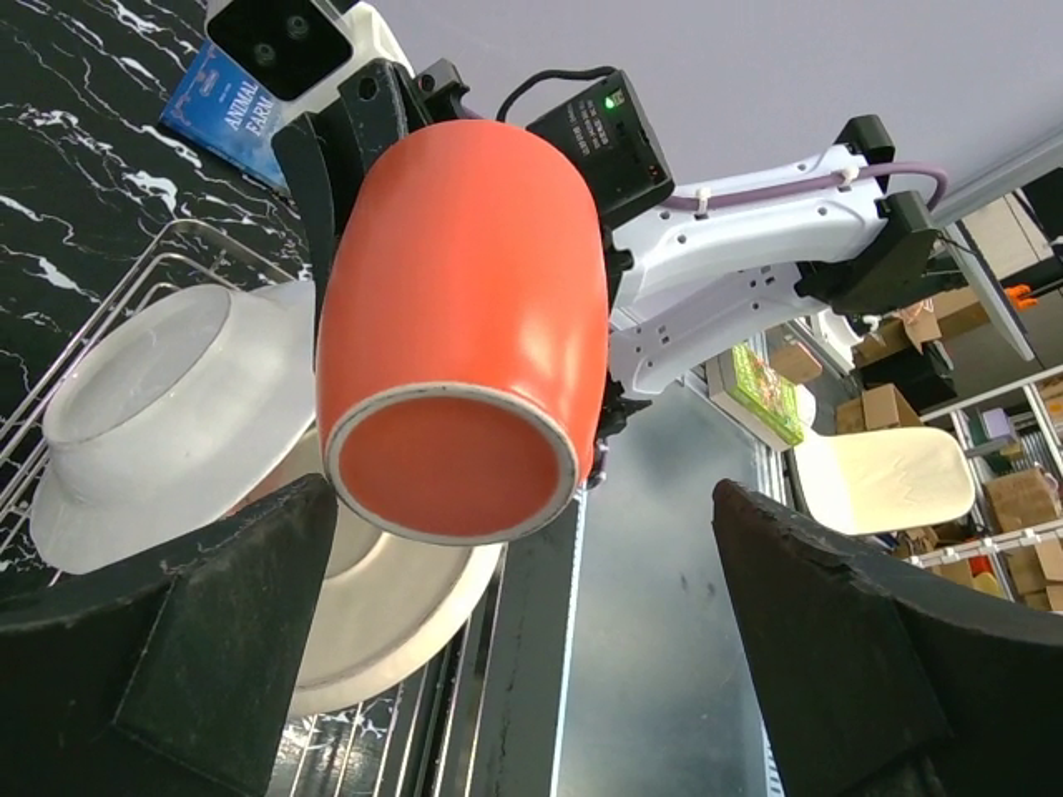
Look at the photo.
For grasp planning: is the width of the mug more than 4 inches?
a: No
b: Yes
a: No
Is the blue book located up or down from the mug, as seen in the picture?
a: down
b: up
b: up
The blue book stays put; if you carried the mug there, would you move it right or left across the image?
a: right
b: left
b: left
In camera depth, does carrying the blue book to the mug take it farther from the lens or closer to the lens?
a: closer
b: farther
a: closer
